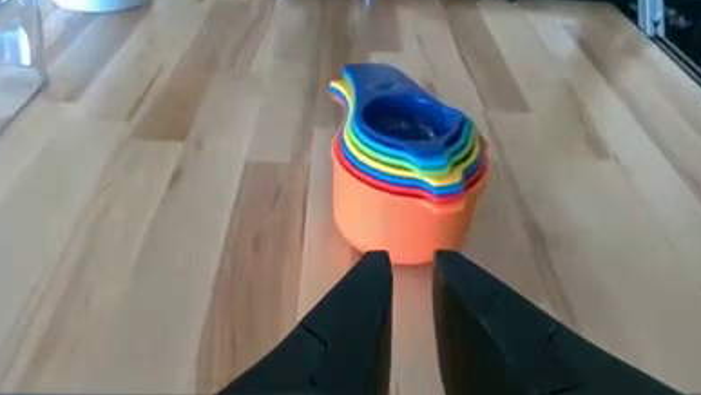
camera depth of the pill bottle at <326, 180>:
Not visible
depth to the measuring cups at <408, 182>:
285 millimeters
